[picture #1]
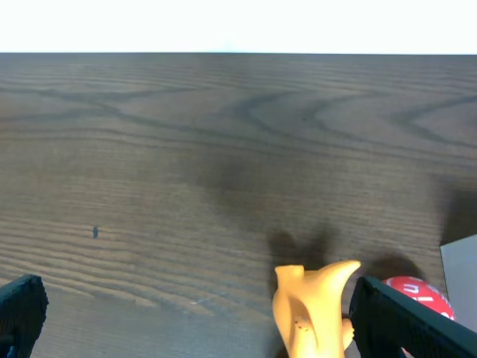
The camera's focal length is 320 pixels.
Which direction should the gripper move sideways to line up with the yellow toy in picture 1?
Right.

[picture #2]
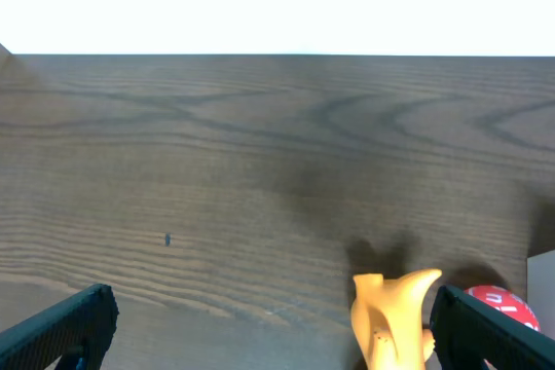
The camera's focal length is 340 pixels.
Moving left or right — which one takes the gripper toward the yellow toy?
Right.

